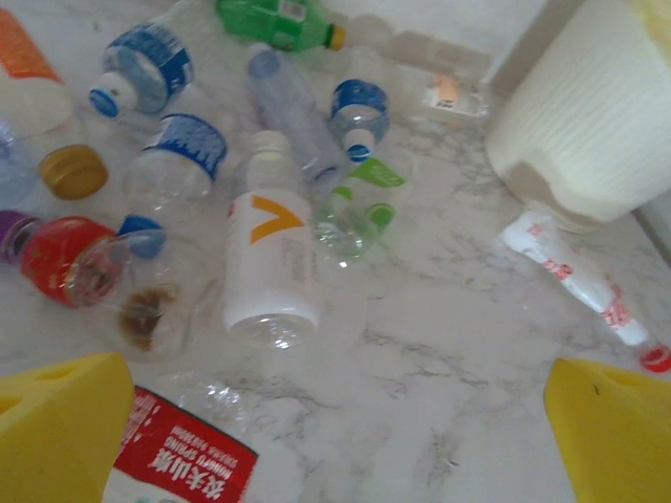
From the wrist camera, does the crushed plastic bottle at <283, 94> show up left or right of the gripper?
left
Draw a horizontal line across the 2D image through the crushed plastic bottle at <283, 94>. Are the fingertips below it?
Yep
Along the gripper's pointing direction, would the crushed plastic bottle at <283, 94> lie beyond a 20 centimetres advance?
Yep
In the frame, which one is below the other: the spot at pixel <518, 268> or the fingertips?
The fingertips
